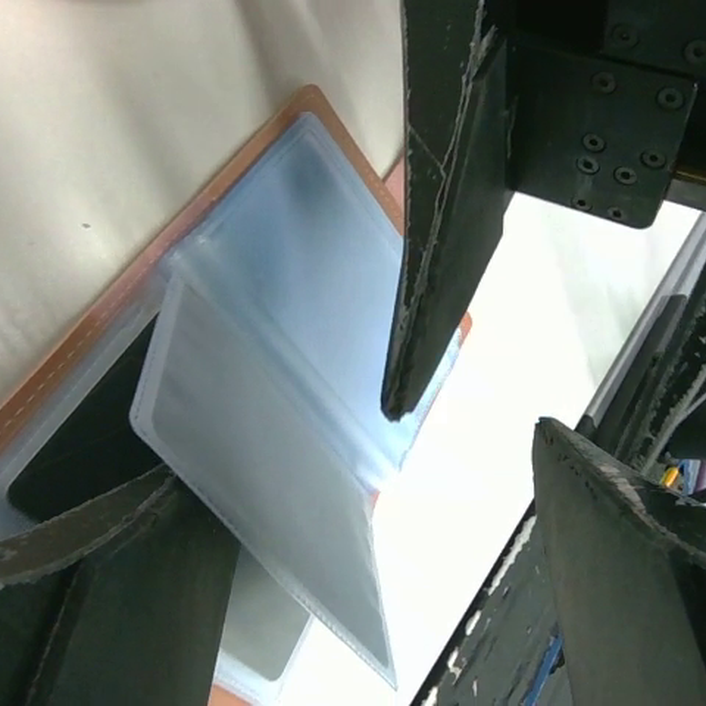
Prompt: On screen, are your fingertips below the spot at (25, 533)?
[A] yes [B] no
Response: [B] no

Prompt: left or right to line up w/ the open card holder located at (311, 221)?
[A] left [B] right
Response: [A] left

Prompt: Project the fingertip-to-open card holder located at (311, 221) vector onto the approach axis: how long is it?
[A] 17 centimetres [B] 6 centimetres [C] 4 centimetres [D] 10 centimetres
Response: [B] 6 centimetres

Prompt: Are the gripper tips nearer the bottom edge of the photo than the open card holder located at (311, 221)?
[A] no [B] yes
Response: [B] yes

